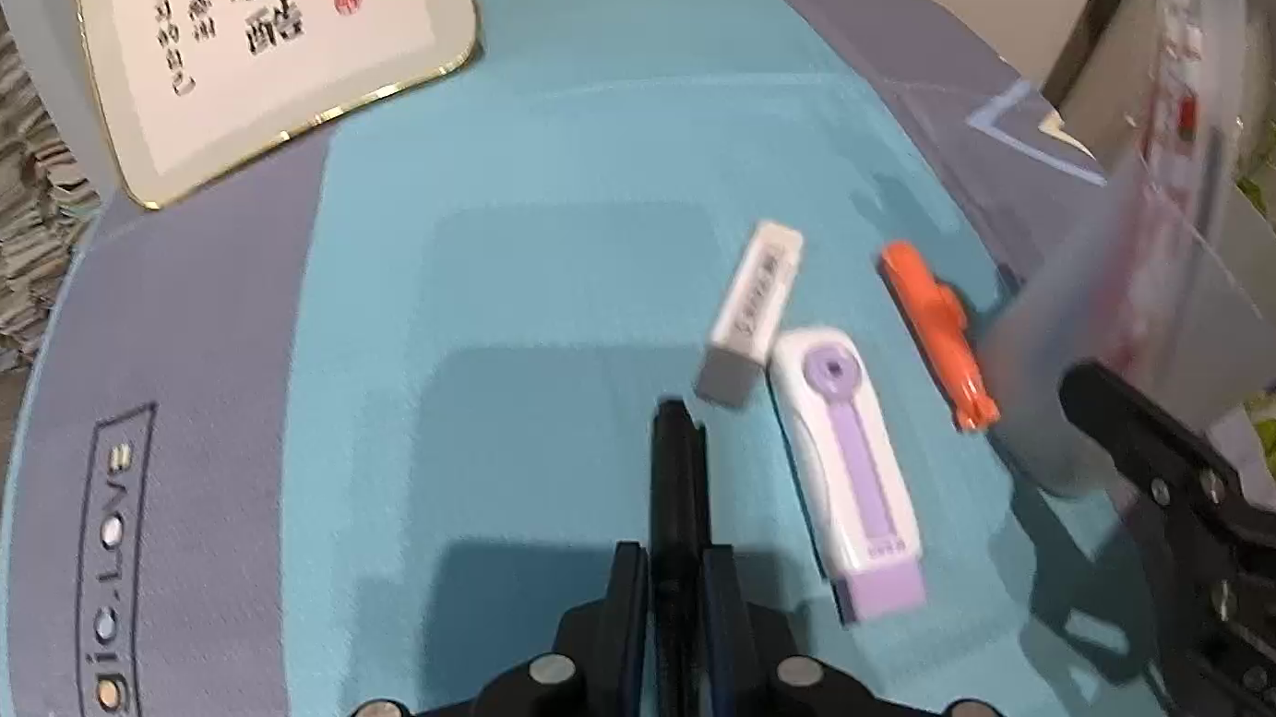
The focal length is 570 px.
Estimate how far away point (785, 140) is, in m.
0.205
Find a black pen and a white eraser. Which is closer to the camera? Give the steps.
Black pen: pixel (678, 519), depth: about 12.4 cm
White eraser: pixel (755, 306), depth: about 15.4 cm
Depths: 12.4 < 15.4
Closer: black pen
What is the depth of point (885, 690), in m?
0.119
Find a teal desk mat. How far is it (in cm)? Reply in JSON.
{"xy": [538, 140], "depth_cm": 19.4}
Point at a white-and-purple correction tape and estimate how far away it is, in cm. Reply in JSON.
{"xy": [852, 472], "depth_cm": 13.0}
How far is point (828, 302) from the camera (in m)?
0.170
